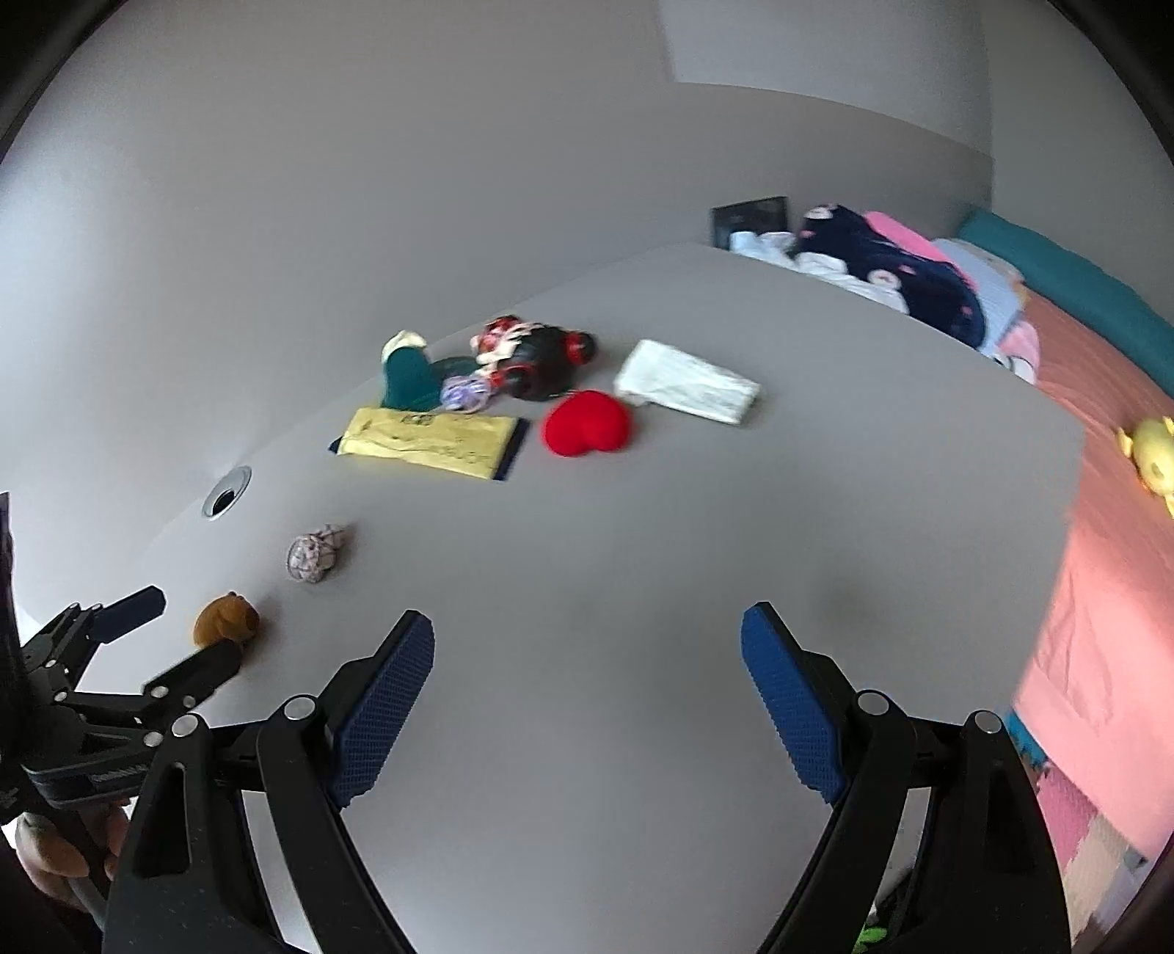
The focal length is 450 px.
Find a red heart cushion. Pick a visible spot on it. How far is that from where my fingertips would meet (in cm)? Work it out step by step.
Where the fingertips would meet: pixel (589, 619), depth ≈ 12.9 cm
Red heart cushion: pixel (588, 422), depth ≈ 24.2 cm
Ahead = object depth - fingertip depth = 24.2 - 12.9 = 11.3 cm
Right of the fingertips ≈ 0.0 cm
Down from the fingertips ≈ -7.5 cm
Total distance = √(ahead² + right² + down²) = √(11.3² + 0.0² + (-7.5)²) = 13.6 cm
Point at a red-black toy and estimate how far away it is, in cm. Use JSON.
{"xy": [527, 359], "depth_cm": 26.4}
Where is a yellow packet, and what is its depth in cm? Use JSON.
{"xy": [475, 445], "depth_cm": 26.6}
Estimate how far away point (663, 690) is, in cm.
16.1
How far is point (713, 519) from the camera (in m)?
0.211
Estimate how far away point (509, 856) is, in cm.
12.4
